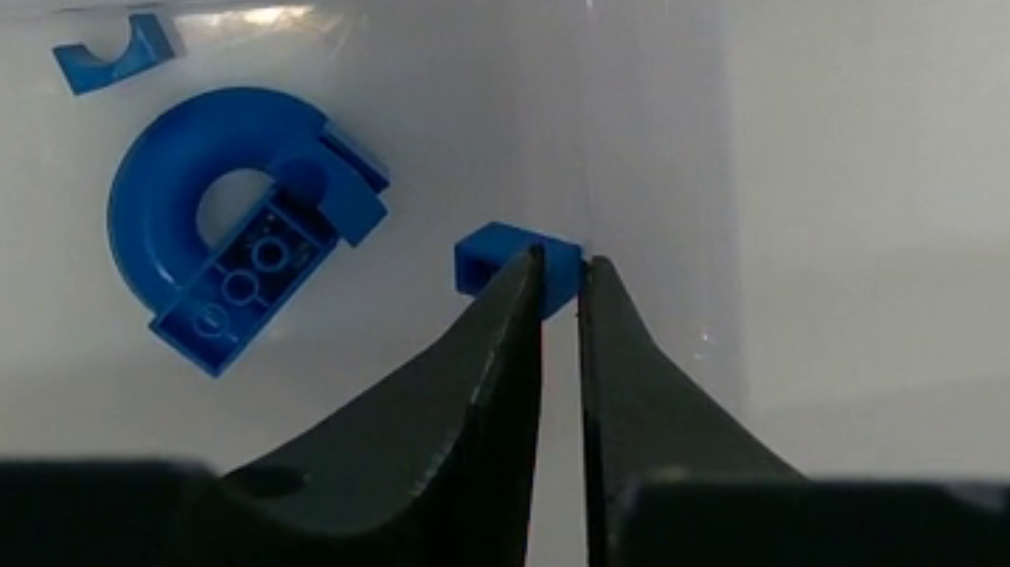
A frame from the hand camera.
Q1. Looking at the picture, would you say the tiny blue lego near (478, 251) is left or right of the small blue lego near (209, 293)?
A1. right

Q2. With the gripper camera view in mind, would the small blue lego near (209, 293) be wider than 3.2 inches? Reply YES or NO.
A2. NO.

